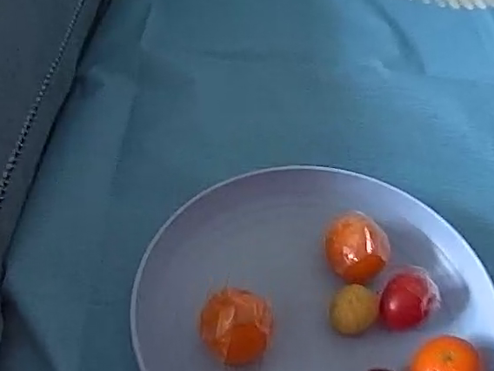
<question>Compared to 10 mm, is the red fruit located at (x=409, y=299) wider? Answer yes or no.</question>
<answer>yes</answer>
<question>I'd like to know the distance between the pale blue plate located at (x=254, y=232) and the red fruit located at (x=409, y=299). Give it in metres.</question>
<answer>0.097 m</answer>
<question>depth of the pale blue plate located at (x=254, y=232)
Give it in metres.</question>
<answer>0.374 m</answer>
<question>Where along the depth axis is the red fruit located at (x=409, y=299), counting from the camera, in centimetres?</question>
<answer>34.4 cm</answer>
